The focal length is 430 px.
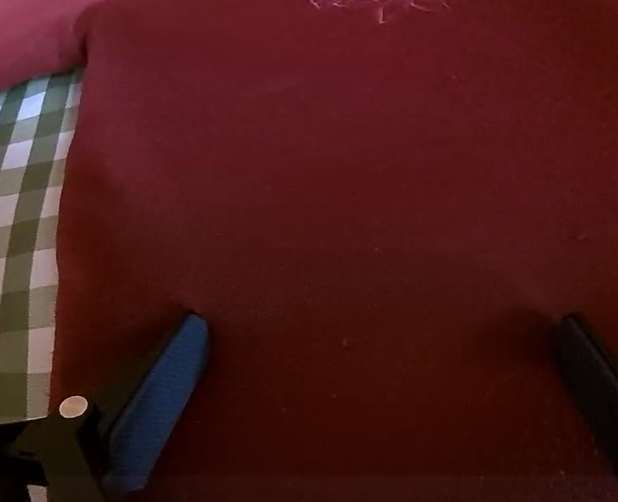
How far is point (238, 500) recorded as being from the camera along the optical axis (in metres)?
0.087

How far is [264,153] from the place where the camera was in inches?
5.02

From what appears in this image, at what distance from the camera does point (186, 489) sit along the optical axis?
0.294 ft

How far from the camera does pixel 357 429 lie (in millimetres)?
94

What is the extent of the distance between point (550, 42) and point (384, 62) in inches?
3.09

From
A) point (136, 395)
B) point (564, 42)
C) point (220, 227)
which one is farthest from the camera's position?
point (564, 42)

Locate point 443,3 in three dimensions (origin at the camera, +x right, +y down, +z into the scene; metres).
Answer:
(0.057, -0.110, 0.161)

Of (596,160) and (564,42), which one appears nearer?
(596,160)

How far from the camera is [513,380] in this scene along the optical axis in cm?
9.6

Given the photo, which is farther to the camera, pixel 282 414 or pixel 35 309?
pixel 35 309

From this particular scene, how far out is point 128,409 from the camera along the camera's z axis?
0.073 m

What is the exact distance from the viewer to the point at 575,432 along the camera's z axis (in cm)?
8.5

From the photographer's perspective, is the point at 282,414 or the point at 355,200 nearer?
the point at 282,414

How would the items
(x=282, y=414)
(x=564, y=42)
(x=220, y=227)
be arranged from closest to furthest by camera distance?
(x=282, y=414) < (x=220, y=227) < (x=564, y=42)

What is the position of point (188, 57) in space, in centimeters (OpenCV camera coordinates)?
(-4.8, -7.2, 14.8)

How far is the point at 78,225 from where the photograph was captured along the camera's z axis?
0.122 metres

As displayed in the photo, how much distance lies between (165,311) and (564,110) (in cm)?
14.9

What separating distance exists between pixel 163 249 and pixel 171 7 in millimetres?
120

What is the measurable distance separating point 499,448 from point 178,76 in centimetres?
15.5

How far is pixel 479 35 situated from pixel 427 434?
0.151m

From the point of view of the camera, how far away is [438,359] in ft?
0.330

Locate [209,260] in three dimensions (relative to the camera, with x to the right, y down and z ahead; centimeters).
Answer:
(-2.7, 0.3, 11.5)

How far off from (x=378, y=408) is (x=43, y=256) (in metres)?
0.126
